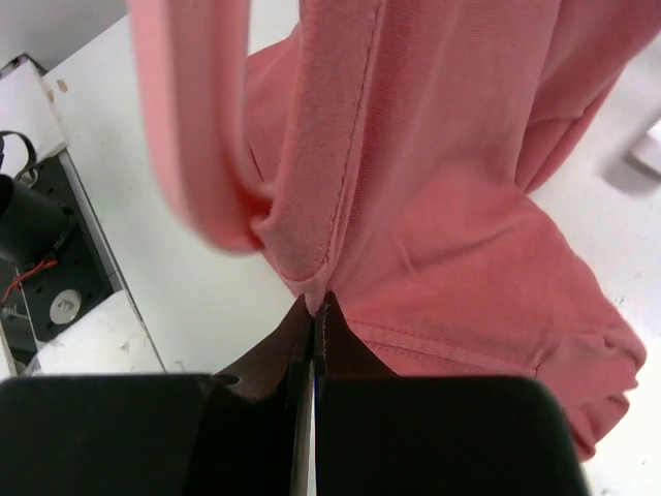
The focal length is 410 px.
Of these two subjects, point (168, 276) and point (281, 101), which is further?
point (281, 101)

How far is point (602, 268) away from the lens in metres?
0.24

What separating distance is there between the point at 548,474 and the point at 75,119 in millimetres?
545

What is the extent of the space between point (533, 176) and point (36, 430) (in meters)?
0.28

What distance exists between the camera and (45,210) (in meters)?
0.35

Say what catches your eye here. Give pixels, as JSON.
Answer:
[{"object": "t-shirt", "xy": [444, 186]}, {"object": "hanger", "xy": [181, 124]}]

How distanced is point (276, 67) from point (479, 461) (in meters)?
0.40

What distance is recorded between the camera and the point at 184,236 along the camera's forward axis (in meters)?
0.34

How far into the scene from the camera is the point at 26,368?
0.33 metres

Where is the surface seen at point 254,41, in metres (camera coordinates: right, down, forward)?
(-0.081, -0.216, 0.419)

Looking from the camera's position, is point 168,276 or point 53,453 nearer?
point 53,453

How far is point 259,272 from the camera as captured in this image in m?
0.30

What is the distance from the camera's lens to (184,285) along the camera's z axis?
0.32m

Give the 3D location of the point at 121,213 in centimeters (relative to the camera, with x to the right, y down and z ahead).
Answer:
(-19.3, -3.4, 37.0)

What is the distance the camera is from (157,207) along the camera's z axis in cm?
36.1

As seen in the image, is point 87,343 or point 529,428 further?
point 87,343

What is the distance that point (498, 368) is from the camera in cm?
22.6

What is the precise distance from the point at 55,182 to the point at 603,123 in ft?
1.58
